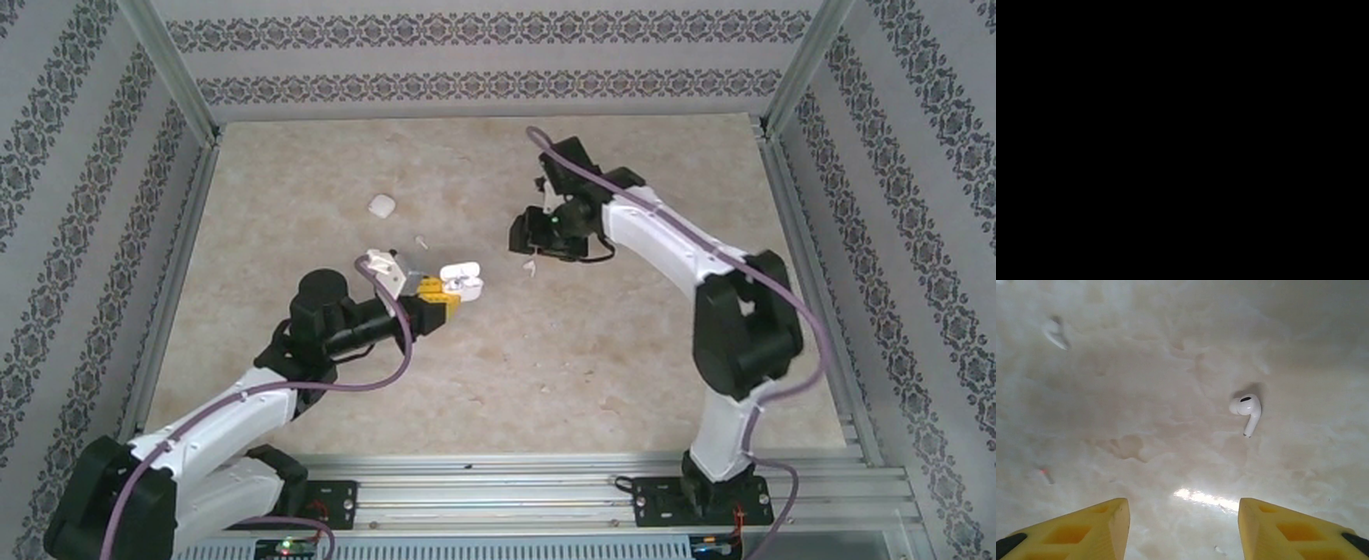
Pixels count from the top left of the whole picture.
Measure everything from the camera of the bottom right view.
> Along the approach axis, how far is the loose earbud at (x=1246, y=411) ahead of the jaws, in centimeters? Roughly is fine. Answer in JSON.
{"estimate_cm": 8}
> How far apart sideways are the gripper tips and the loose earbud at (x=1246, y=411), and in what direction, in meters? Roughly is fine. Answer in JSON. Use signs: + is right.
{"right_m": 0.05}
